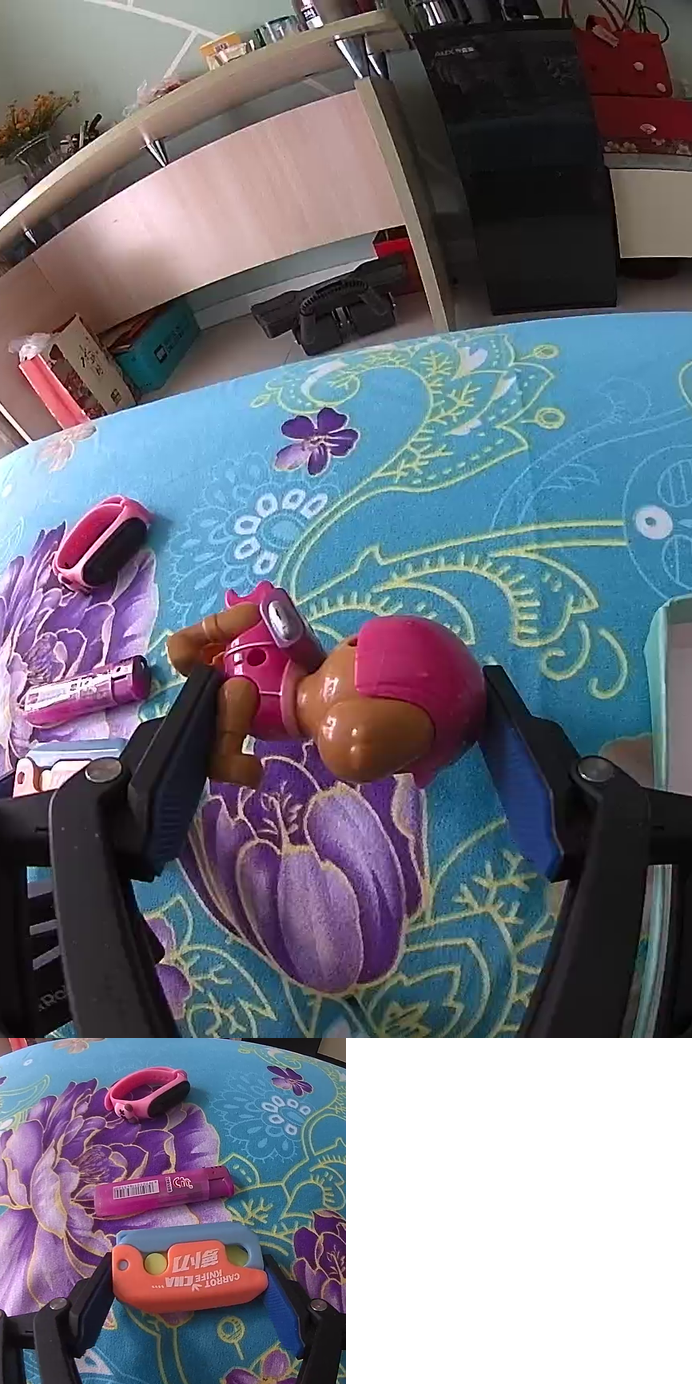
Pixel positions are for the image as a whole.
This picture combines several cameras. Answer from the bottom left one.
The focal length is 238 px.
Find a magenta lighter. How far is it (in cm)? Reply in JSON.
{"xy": [163, 1192], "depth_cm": 13.2}
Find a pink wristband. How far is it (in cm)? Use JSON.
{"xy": [149, 1101], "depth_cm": 15.8}
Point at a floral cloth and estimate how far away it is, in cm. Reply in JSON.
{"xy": [259, 1122], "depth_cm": 17.0}
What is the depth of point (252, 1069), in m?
0.203
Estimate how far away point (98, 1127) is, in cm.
16.9
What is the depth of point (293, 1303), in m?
0.075
